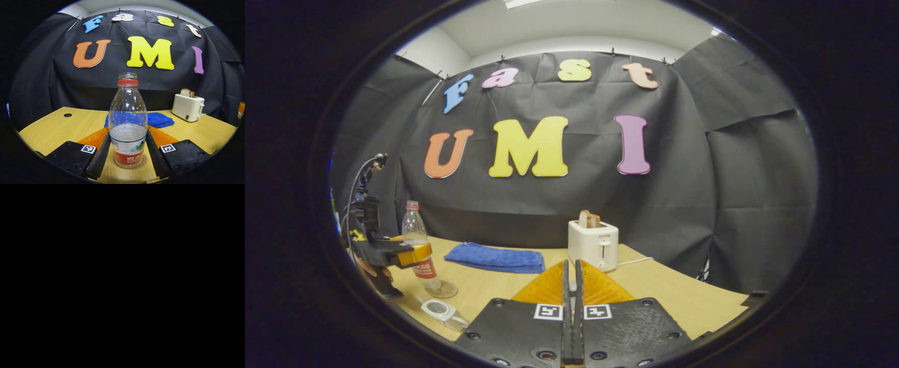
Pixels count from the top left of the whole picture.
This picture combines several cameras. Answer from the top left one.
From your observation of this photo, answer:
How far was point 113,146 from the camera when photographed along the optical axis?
0.099 m

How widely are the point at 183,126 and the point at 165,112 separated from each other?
7.92 inches

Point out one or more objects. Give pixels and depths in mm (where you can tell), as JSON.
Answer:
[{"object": "white toaster", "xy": [187, 107], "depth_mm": 327}, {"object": "clear water bottle", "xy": [128, 127]}, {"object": "wooden table", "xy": [51, 130]}, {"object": "folded blue cloth", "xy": [159, 119], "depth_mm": 327}, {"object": "round brown coaster", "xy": [144, 162]}]

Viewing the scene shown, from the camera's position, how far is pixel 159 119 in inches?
13.05

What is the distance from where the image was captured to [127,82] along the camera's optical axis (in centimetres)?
9.6

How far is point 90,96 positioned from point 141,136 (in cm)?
46.4

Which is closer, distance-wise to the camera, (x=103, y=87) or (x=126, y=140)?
(x=126, y=140)

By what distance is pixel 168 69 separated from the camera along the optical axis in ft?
1.514

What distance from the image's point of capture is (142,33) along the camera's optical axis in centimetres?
44.8

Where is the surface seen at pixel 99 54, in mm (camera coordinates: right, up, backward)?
(-157, 276, -476)

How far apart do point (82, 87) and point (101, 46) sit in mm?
335

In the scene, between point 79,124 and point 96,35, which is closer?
point 79,124

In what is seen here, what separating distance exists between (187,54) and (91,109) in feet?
2.880

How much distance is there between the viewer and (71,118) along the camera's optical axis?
0.358m

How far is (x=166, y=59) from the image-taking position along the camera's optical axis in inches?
17.92

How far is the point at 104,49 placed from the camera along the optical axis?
18.71 inches

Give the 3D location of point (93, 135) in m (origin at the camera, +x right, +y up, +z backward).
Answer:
(-0.044, -0.071, -0.097)

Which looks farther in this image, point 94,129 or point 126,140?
point 94,129
